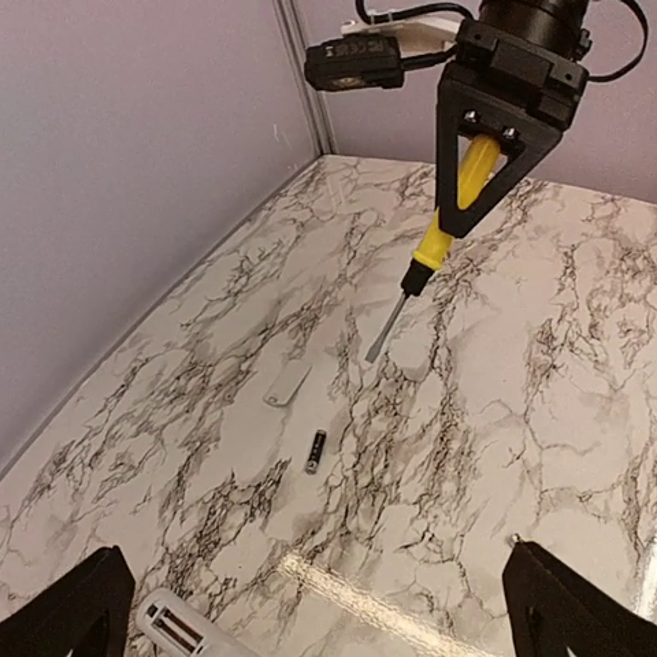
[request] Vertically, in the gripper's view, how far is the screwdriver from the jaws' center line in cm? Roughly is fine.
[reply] up by 8
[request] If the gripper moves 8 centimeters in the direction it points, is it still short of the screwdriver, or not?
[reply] yes
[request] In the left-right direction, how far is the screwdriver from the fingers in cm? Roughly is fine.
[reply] right by 9
